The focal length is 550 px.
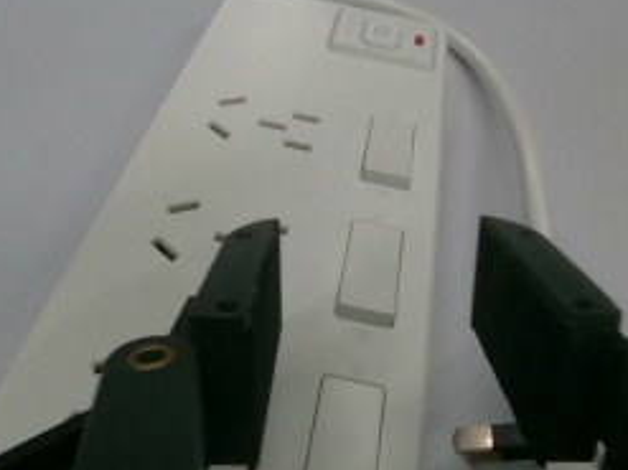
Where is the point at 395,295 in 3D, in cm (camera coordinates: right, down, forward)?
(1.9, 1.4, 13.0)

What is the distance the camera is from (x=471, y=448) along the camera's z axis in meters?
0.123

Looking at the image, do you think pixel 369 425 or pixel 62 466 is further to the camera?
pixel 369 425

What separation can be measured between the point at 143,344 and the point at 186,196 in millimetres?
77

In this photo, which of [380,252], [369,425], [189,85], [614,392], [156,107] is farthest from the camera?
[156,107]

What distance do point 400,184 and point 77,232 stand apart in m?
0.095

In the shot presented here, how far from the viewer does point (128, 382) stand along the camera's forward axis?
65 mm

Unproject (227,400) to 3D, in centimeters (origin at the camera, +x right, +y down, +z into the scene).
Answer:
(-1.2, 2.2, 7.4)

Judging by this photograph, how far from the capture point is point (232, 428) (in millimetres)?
75

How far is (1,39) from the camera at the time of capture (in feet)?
0.708

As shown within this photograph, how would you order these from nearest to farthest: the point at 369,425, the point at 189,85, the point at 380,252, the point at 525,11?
the point at 369,425 → the point at 380,252 → the point at 189,85 → the point at 525,11

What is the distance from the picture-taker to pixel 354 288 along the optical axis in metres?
0.130

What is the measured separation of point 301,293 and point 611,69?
0.665 ft

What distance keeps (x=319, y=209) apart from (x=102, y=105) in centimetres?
10.1

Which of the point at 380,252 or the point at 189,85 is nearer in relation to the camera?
the point at 380,252

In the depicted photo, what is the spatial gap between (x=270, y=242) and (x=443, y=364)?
79mm

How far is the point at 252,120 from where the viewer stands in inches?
6.48

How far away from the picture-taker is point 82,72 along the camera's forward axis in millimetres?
208

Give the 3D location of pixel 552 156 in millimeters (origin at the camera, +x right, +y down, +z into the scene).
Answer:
(91, -30, 207)

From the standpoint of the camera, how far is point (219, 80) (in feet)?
0.573

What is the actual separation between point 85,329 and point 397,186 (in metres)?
0.087

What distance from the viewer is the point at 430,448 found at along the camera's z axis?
0.442 ft

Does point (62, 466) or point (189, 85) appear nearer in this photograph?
point (62, 466)
